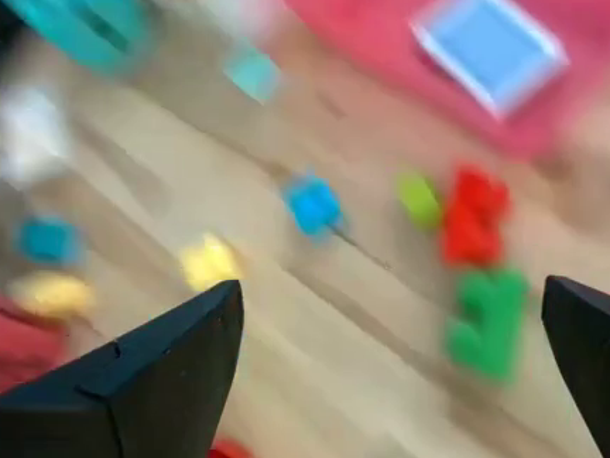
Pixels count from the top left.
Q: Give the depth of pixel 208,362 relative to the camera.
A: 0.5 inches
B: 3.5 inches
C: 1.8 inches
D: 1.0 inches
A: B: 3.5 inches
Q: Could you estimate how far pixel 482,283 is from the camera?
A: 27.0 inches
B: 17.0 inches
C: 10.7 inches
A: C: 10.7 inches
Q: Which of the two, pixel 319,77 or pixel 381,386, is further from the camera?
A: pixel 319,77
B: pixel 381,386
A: A: pixel 319,77
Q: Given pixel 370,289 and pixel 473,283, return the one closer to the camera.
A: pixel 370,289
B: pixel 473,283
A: B: pixel 473,283
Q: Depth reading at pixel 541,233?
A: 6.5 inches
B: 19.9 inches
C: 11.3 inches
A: C: 11.3 inches
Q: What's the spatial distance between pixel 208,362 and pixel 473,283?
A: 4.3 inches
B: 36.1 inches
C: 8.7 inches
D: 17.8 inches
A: C: 8.7 inches
